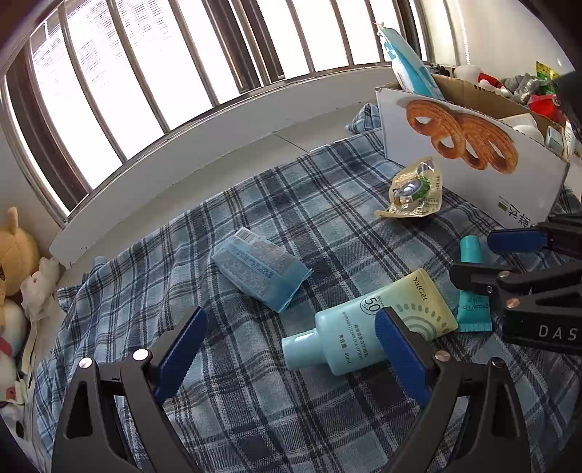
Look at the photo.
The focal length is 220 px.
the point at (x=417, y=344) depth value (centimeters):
7
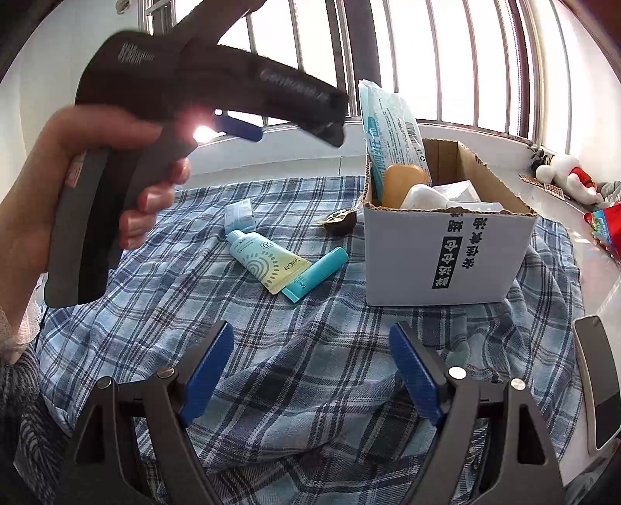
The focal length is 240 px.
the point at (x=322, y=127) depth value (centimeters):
13
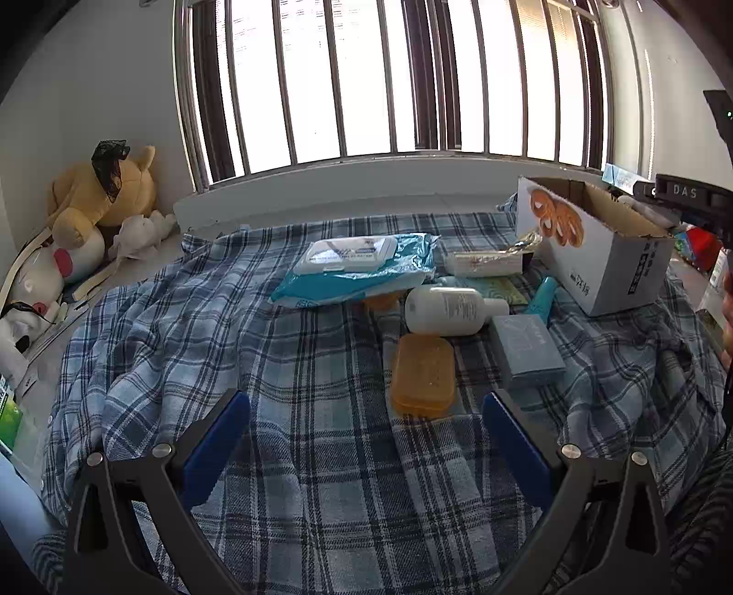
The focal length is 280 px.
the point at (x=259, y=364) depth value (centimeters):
20
